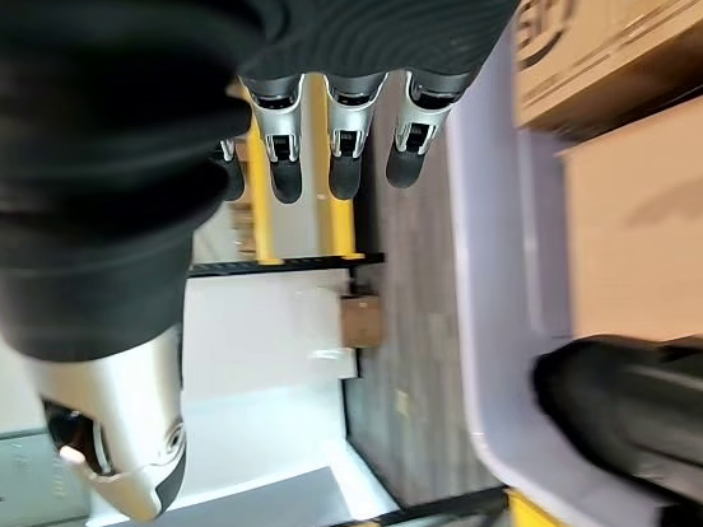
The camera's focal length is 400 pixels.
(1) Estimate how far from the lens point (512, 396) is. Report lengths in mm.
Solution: 427 mm
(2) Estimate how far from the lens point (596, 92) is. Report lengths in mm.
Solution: 342 mm
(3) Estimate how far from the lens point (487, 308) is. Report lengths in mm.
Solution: 427 mm
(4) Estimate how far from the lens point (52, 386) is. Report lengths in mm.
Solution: 66 mm
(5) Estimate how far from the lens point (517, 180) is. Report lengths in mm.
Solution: 432 mm
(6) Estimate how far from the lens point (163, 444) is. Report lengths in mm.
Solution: 80 mm
